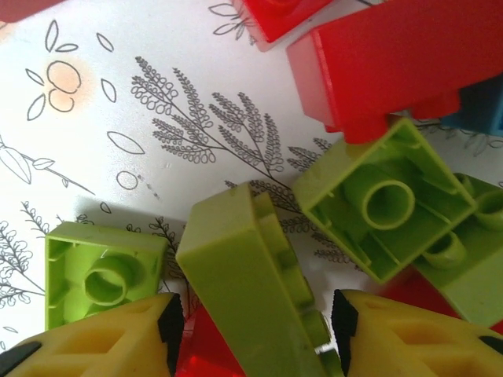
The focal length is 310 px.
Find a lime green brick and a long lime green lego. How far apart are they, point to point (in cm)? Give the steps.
Lime green brick: pixel (102, 269), depth ≈ 8.8 cm
Long lime green lego: pixel (236, 258), depth ≈ 6.8 cm
Gap in the image plane ≈ 4.0 cm
Depth gap = 8.8 − 6.8 = 2.0 cm
Total distance = √(gap in the image plane² + depth gap²) = √(4.0² + 2.0²) = 4.5 cm
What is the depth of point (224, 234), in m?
0.07
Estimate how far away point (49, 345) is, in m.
0.06
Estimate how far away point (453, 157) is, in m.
0.10
